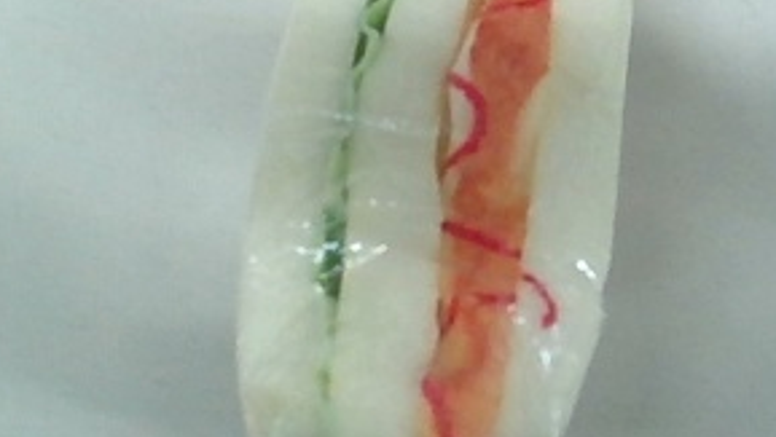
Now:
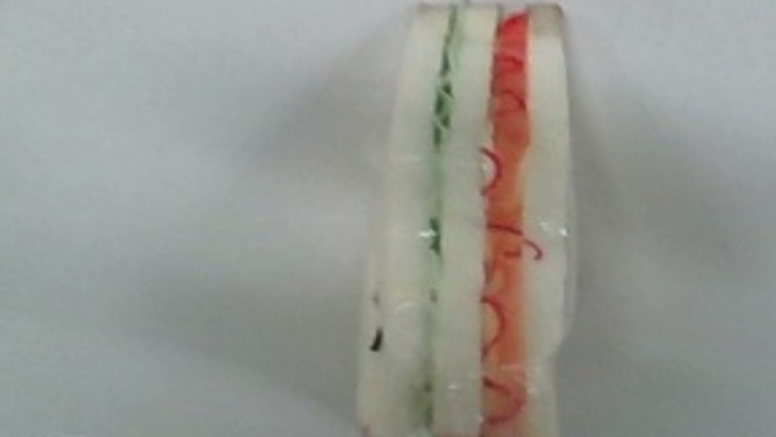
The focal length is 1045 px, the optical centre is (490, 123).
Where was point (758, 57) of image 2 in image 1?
out of view
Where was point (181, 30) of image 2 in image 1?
out of view
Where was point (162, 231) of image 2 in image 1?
[55, 204]
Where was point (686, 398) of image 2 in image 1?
out of view
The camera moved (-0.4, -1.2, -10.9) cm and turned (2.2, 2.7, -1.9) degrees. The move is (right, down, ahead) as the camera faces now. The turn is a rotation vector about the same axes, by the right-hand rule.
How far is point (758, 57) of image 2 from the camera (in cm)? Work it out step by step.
Same point in image 1: out of view, so can't triangulate
Depth by eye: about 33.8 cm
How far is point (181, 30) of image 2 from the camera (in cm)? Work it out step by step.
Same point in image 1: out of view, so can't triangulate
Depth by eye: about 33.0 cm
